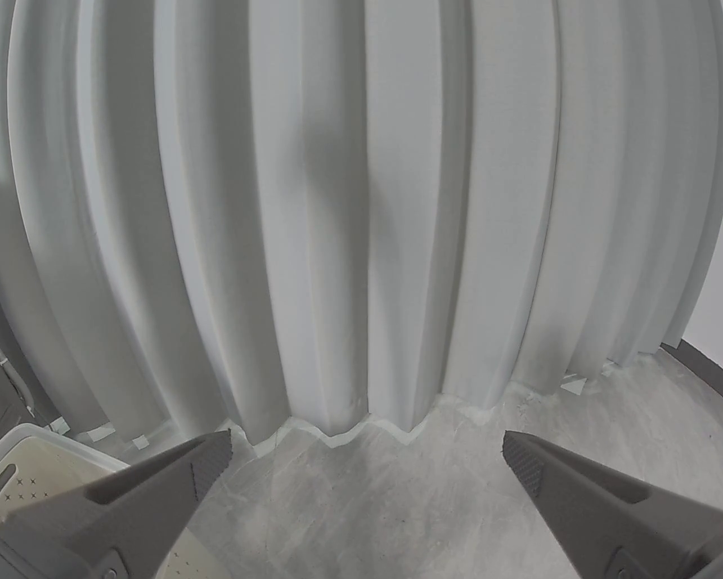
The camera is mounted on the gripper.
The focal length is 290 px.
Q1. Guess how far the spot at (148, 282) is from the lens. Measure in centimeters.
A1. 50.2cm

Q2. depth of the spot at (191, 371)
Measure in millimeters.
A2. 621mm

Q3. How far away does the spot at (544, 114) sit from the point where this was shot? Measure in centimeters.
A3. 44.5cm

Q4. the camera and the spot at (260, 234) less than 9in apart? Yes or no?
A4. No

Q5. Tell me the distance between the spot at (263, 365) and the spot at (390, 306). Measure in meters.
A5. 0.318m

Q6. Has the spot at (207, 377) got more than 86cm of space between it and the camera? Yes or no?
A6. No

